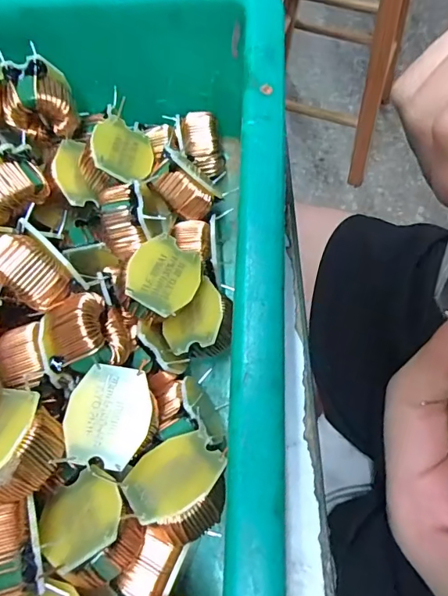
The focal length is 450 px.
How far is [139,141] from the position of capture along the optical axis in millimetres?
192

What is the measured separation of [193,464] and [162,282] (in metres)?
0.063

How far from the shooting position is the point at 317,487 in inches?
6.91

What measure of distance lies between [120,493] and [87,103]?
17.1 centimetres

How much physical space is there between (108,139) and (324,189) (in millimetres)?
970

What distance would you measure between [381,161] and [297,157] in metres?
0.210

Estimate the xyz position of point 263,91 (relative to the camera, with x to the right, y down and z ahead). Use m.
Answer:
(0.013, -0.067, 0.149)

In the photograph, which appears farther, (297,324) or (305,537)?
(297,324)

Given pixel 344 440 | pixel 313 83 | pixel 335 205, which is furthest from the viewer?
pixel 313 83

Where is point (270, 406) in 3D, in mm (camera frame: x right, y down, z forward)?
(11, 27, 112)

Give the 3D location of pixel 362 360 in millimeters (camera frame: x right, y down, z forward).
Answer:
(125, 57, 409)

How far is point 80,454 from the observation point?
0.136m

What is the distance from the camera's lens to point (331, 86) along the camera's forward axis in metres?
1.210

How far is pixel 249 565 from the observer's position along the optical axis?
9.8 cm

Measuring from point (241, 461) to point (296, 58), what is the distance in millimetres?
1330

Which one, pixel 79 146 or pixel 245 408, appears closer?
pixel 245 408

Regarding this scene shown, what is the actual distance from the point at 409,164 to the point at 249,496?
114.8 cm

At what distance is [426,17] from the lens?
4.249ft

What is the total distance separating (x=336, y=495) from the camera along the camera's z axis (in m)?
0.419

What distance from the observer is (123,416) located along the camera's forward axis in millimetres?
141

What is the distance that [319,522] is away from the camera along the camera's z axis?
0.560ft

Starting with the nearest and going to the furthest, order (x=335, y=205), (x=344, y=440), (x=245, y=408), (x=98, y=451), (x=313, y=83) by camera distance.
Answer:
1. (x=245, y=408)
2. (x=98, y=451)
3. (x=344, y=440)
4. (x=335, y=205)
5. (x=313, y=83)

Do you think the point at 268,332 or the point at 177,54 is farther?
the point at 177,54
